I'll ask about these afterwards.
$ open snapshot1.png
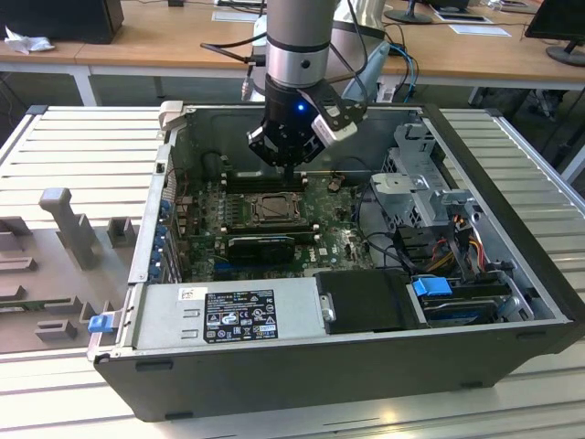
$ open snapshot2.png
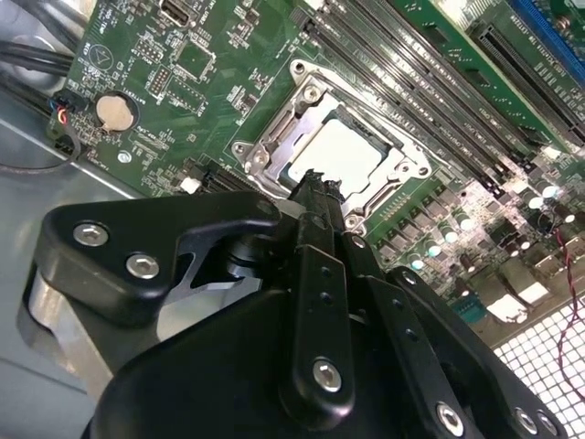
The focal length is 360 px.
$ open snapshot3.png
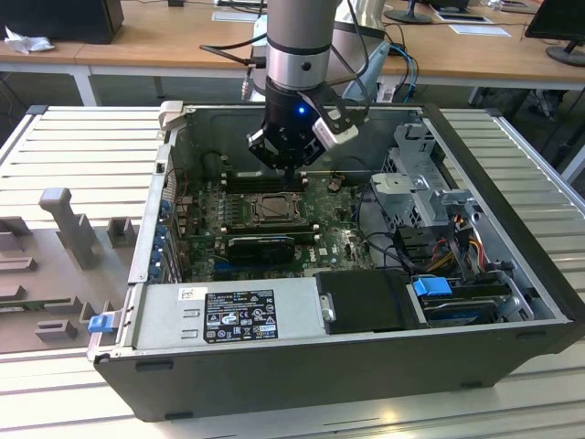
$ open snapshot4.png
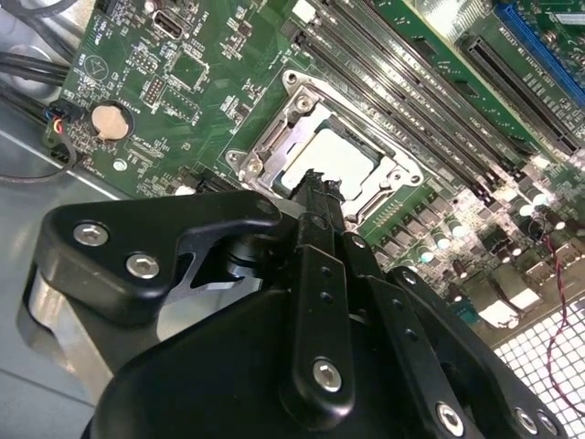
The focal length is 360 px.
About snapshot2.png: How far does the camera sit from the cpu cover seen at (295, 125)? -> approx. 19.6 centimeters
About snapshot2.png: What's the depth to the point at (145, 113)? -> approx. 20.1 centimeters
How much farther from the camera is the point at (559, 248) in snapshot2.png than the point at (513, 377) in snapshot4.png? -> 13.6 centimeters
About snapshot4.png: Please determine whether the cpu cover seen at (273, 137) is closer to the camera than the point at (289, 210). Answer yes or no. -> no
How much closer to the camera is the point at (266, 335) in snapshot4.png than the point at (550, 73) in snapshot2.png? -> 11.1 centimeters
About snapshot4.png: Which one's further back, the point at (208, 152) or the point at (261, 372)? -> the point at (208, 152)
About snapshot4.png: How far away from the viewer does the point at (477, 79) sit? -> approx. 15.8 centimeters
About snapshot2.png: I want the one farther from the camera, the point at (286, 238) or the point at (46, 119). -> the point at (46, 119)
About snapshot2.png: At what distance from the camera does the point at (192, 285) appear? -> approx. 9.9 centimeters
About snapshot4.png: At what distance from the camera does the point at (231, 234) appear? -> approx. 9.9 centimeters
